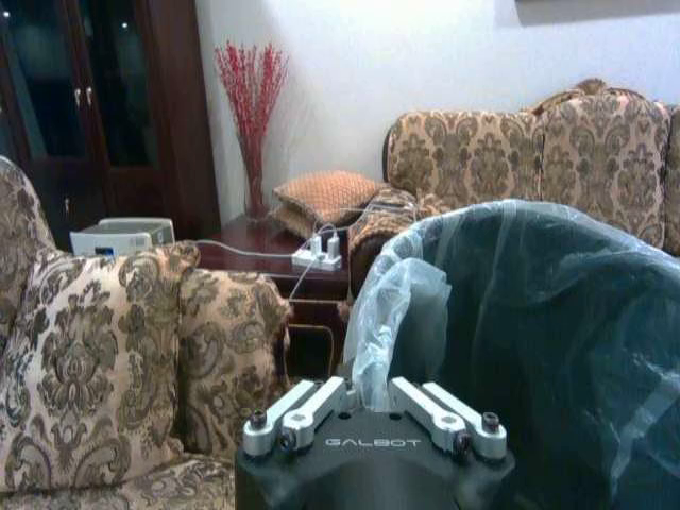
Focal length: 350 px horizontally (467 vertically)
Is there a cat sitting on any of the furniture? No, there isn't.
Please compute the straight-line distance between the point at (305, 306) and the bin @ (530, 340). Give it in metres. 1.28
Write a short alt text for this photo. A robot gripper holds the edge of a plastic liner in a living room with patterned sofas.
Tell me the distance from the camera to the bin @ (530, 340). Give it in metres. 0.27
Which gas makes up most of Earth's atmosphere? Nitrogen makes up most of Earth's atmosphere.
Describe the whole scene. A living room with ornate floral-patterned seating, a dark wooden cabinet and a side table is seen from behind a robot gripper. The gripper is at the edge of a large dark container lined with clear plastic. Red decorative branches stand in a vase against the pale wall.
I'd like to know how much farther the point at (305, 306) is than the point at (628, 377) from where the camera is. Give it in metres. 1.27
